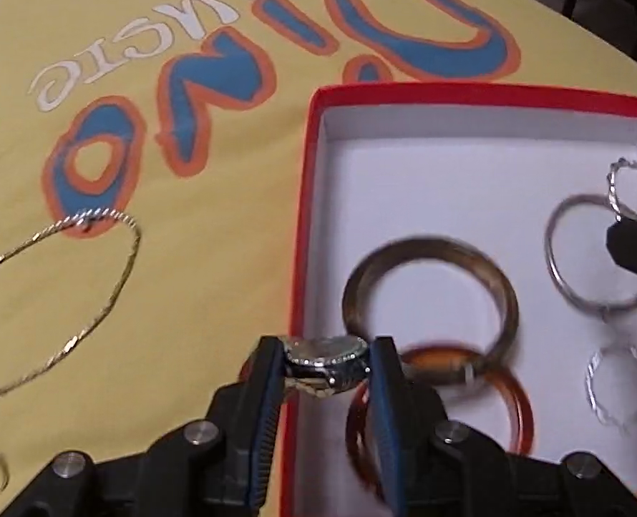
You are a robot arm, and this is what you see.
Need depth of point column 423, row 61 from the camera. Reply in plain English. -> In this image, the depth of point column 423, row 61 is roughly 26.8 centimetres.
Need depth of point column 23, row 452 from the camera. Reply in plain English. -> In this image, the depth of point column 23, row 452 is roughly 16.8 centimetres.
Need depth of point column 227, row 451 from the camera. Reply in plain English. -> In this image, the depth of point column 227, row 451 is roughly 7.5 centimetres.
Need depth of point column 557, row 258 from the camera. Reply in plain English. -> In this image, the depth of point column 557, row 258 is roughly 19.4 centimetres.
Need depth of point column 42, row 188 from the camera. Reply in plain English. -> In this image, the depth of point column 42, row 188 is roughly 25.2 centimetres.
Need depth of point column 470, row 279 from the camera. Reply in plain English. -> In this image, the depth of point column 470, row 279 is roughly 19.6 centimetres.
